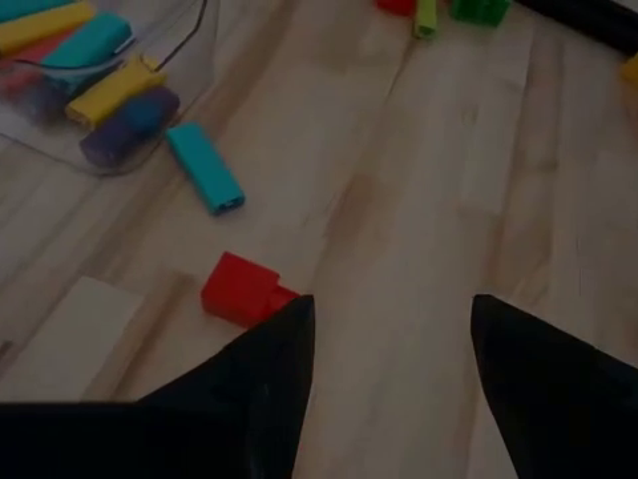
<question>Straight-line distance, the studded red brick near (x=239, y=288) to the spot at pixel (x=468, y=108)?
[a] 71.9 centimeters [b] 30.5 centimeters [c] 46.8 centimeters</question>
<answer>b</answer>
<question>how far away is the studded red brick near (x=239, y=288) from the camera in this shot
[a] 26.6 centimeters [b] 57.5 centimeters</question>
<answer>a</answer>
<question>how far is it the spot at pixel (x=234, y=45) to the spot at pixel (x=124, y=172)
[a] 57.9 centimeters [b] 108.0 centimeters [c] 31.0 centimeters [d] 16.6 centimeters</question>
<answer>d</answer>
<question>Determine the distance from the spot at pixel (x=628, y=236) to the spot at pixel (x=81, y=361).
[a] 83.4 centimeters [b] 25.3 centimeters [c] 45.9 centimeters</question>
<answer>c</answer>
